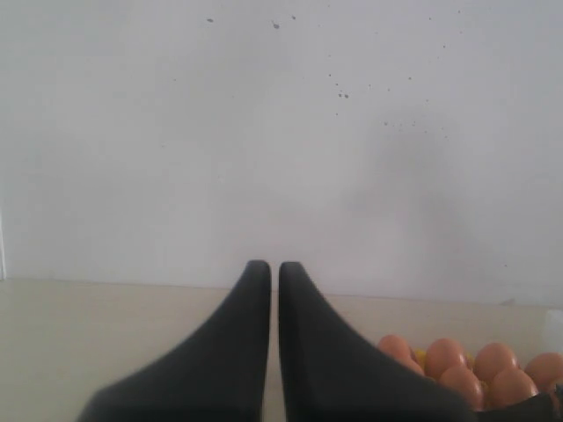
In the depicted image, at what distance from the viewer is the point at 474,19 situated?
0.577m

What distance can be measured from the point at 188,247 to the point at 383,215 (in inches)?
12.52

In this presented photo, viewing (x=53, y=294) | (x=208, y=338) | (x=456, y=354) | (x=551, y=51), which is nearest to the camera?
(x=208, y=338)

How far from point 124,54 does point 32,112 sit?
17.4 cm

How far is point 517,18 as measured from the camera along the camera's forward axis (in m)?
0.574

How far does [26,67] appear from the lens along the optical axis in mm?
642

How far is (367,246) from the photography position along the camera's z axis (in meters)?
0.693

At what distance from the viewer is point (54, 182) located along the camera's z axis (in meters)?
0.694

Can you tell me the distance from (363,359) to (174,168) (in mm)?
629

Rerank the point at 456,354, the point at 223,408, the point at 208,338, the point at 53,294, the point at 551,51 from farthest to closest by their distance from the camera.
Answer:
the point at 53,294 > the point at 551,51 > the point at 456,354 > the point at 208,338 > the point at 223,408

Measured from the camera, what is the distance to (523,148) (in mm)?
634

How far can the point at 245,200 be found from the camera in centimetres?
67.6

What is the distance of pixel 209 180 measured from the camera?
671 mm

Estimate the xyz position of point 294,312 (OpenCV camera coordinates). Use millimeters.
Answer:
(3, 24, 87)

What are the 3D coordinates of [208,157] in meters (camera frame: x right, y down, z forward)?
(-0.108, -0.052, 0.661)

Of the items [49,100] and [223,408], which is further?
[49,100]

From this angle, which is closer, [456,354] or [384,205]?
[456,354]

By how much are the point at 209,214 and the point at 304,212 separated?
0.151 m

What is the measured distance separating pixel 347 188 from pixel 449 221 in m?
0.171

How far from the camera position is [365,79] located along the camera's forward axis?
608 mm

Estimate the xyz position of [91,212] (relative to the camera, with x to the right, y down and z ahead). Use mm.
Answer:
(-303, 34, 704)

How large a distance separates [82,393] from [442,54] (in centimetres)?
60.4

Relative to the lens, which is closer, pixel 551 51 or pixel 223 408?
pixel 223 408
